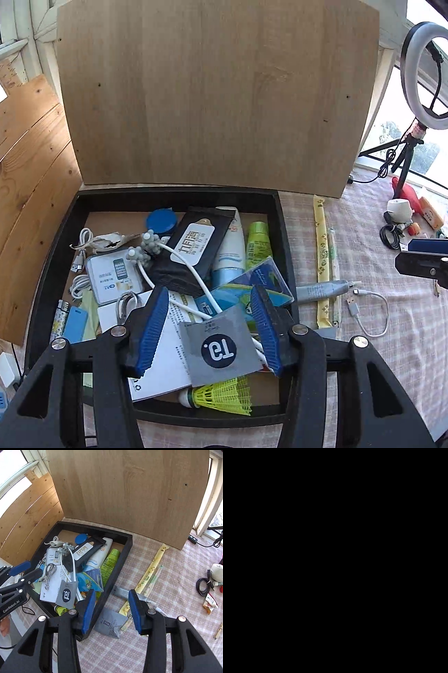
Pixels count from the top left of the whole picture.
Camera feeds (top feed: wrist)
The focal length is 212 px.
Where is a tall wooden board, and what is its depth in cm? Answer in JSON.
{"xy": [214, 97], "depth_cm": 27.4}
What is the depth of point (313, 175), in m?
0.352
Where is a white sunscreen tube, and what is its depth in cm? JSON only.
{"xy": [232, 248], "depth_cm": 28.2}
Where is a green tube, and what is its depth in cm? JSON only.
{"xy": [257, 245], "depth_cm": 29.4}
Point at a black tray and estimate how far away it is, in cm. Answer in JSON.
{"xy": [176, 200], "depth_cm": 33.2}
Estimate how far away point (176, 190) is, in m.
0.319
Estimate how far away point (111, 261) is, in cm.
25.6
